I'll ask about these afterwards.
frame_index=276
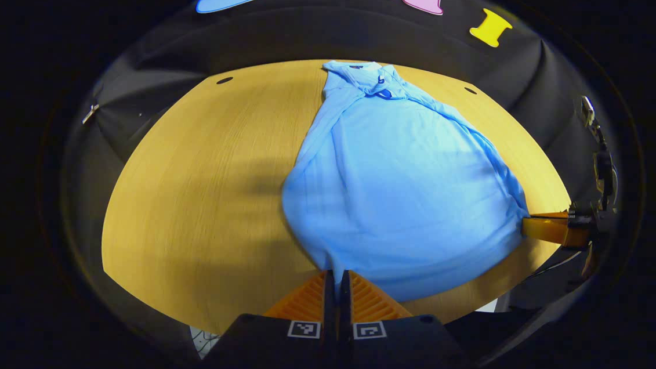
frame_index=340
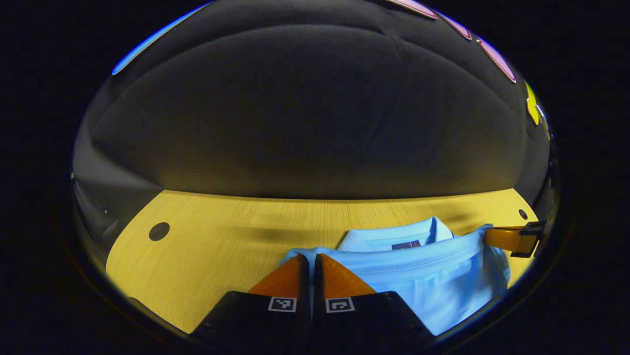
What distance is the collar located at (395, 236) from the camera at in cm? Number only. 18.4
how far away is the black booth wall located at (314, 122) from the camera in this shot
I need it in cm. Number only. 14.8
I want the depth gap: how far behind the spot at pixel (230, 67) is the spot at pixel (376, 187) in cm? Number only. 12.9
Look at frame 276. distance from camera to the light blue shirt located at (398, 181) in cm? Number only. 18.9
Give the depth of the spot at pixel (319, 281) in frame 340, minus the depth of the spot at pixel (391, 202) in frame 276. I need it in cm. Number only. -8.7
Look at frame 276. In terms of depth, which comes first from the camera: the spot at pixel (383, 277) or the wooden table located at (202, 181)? spot at pixel (383, 277)
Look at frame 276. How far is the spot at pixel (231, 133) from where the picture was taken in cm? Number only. 25.3
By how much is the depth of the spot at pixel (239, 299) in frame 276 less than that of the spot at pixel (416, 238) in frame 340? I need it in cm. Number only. 5.8
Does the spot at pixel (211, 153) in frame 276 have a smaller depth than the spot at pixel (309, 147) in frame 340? No.
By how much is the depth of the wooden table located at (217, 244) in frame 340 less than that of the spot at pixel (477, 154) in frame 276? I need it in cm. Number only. 4.0
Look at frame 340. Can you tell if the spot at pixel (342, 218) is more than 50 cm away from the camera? No.
